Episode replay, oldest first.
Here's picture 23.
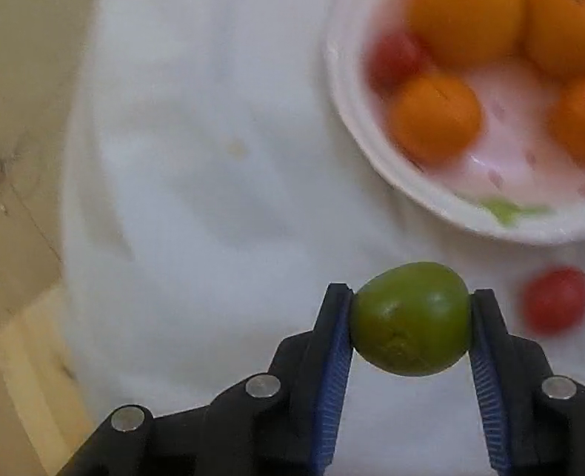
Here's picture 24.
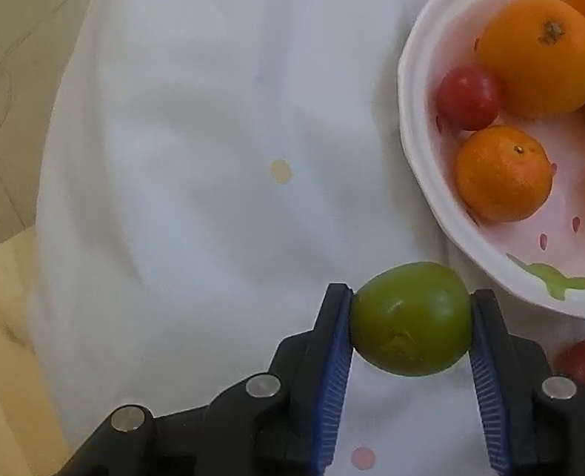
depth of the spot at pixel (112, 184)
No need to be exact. about 188 millimeters
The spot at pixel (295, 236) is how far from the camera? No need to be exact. about 190 millimeters
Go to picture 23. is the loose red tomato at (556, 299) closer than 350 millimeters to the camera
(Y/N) Y
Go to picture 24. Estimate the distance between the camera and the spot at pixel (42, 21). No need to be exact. about 765 millimeters
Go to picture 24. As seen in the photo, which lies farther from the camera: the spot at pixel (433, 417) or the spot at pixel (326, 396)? the spot at pixel (433, 417)
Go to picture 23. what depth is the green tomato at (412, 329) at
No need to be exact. about 105 millimeters
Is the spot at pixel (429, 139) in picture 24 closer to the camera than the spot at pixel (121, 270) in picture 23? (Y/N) Y
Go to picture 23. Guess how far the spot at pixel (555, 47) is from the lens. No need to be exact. about 191 millimeters
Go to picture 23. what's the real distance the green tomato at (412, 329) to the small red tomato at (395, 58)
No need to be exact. about 152 millimeters
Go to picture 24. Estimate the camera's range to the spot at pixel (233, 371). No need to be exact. about 182 millimeters
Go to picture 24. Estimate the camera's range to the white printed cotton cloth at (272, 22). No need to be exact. about 194 millimeters
